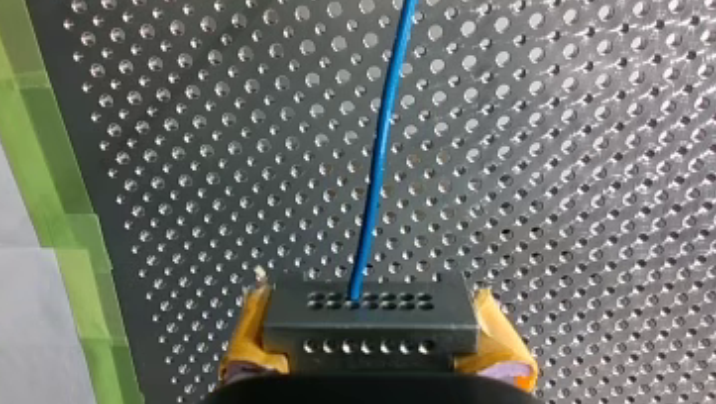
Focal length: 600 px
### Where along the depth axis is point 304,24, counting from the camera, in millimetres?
375 millimetres.

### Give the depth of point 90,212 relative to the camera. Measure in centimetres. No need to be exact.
44 centimetres.

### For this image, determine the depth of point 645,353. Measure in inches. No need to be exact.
18 inches.

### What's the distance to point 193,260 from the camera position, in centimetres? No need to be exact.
44 centimetres.

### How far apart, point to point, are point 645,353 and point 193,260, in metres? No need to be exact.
0.35 metres.

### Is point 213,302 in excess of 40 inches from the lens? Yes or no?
No.

